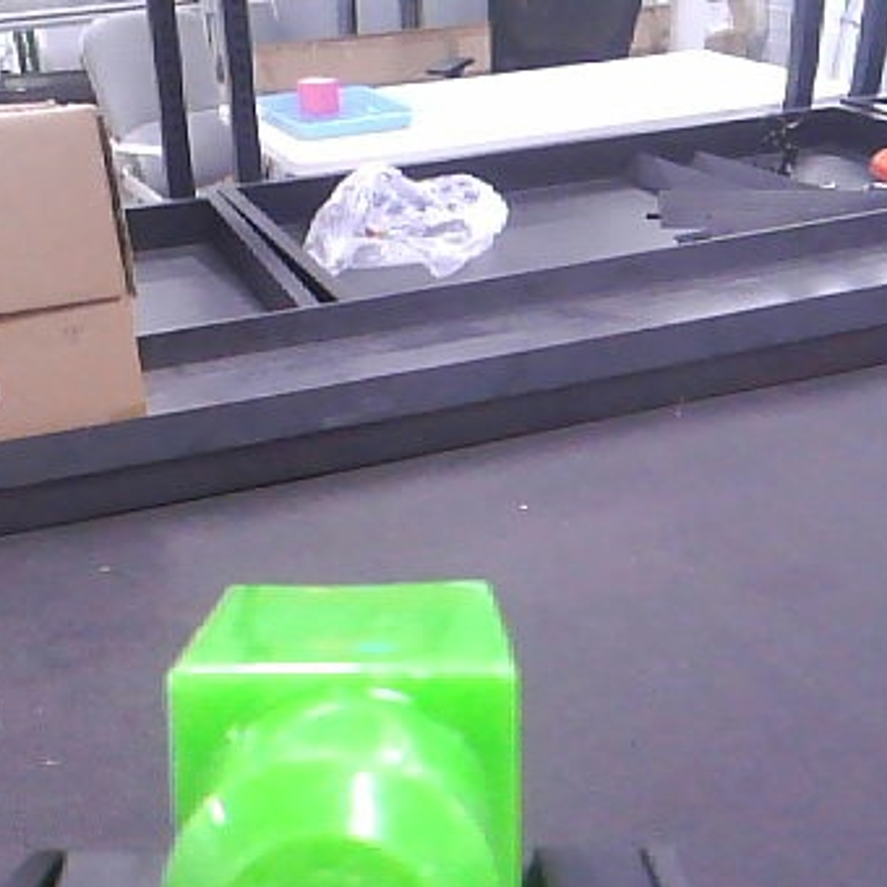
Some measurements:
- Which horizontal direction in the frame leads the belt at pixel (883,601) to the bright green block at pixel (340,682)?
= left
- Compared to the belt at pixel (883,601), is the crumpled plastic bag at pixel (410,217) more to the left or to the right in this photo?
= left
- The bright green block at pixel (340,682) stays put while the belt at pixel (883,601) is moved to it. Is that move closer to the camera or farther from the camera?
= closer
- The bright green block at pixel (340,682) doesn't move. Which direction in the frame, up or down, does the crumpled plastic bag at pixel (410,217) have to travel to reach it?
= down
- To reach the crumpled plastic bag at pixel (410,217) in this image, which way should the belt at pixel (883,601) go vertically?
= up
